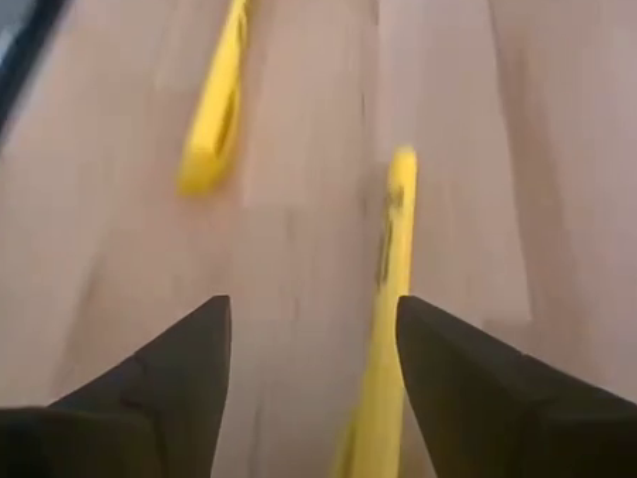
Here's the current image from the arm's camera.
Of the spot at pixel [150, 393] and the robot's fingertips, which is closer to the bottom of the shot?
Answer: the spot at pixel [150, 393]
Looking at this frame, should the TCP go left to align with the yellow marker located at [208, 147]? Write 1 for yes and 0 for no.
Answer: 1
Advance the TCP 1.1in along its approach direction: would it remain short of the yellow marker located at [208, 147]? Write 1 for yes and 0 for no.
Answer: 1
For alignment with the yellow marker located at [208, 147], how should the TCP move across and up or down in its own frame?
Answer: left by 1.3in, then up by 1.1in
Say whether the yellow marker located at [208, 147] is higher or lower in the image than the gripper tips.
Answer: higher
